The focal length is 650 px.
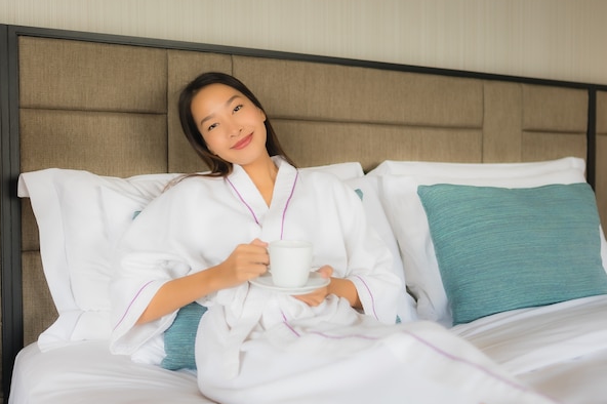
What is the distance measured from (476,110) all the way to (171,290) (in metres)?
1.59

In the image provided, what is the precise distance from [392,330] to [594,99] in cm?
224

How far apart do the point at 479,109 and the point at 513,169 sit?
0.30m

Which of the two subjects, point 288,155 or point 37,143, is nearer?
point 37,143

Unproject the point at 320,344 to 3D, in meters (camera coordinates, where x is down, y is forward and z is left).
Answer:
(0.25, 1.17, -0.03)

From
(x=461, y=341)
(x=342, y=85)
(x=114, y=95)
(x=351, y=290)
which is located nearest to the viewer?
(x=461, y=341)

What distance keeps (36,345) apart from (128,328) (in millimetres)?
390

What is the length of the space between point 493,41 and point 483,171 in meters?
0.73

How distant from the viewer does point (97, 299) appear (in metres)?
1.69

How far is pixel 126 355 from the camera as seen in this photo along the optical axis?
1564 millimetres

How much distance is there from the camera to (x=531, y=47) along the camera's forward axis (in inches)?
115

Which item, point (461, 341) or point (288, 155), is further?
point (288, 155)

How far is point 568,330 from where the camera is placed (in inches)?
63.6

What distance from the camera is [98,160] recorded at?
6.08 feet

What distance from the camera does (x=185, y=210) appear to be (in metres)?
1.60

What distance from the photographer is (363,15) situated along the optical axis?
8.04ft

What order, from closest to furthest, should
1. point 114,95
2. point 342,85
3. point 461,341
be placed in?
1. point 461,341
2. point 114,95
3. point 342,85

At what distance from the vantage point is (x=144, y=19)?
2.02m

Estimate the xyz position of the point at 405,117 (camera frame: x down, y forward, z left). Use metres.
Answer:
(-0.31, 2.41, -0.38)

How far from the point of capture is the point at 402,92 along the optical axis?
7.87 feet

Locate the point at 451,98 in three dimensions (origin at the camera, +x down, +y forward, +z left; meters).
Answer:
(-0.40, 2.51, -0.57)

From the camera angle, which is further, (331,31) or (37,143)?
(331,31)

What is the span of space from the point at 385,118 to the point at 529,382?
125 cm
